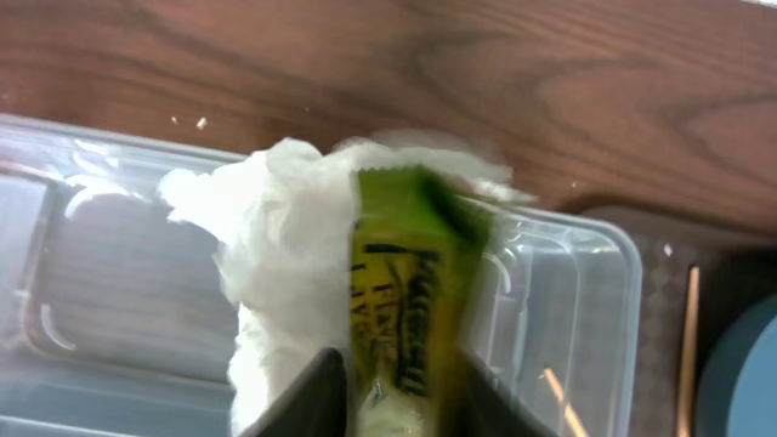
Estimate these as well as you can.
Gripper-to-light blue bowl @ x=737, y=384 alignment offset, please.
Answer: Right by 19.9 cm, down by 11.1 cm.
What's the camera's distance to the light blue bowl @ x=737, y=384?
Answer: 22.3 cm.
